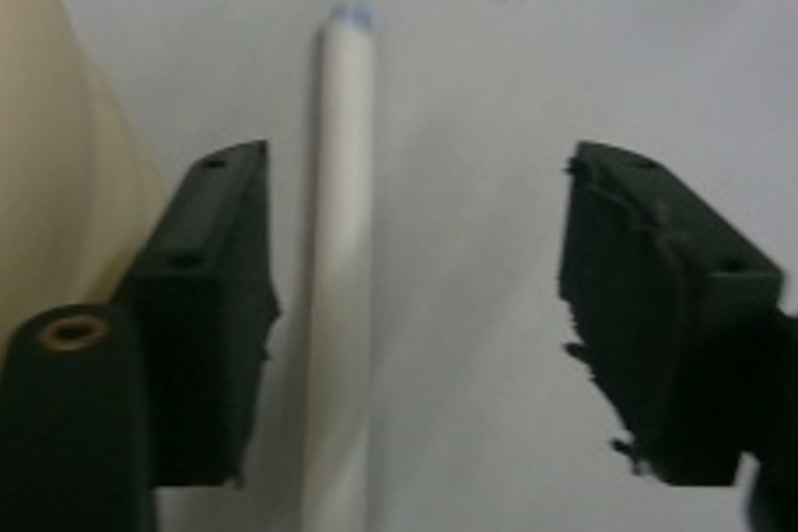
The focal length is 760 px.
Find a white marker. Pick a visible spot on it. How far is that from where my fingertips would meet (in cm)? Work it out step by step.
Where the fingertips would meet: pixel (414, 230), depth: about 11.4 cm
White marker: pixel (337, 428), depth: about 15.8 cm
Forward = object depth - fingertip depth = 15.8 - 11.4 = 4.4 cm
Right of the fingertips: about -1.2 cm
Down from the fingertips: about 4.4 cm
Total distance = sqrt(forward^2 + right^2 + down^2) = sqrt(4.4^2 + (-1.2)^2 + 4.4^2) = 6.3 cm
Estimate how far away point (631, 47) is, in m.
0.193
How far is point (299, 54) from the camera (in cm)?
18.8
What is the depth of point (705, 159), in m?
0.184
